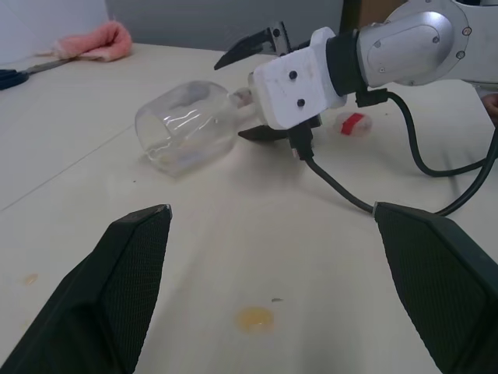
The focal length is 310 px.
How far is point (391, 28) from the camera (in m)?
0.211
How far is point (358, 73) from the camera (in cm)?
22.5
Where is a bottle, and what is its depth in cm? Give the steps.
Position in the image: (185, 128)
Edge pixels: (180, 86), (214, 157)
Size in the image = sqrt((214 - 180)**2 + (157 - 86)**2) = 79 px
Physical size ~ 7.2 cm
Depth = focal length * physical size / size in the image = 310 * 7.2 / 79 = 28.3 cm
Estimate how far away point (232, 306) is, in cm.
17.1
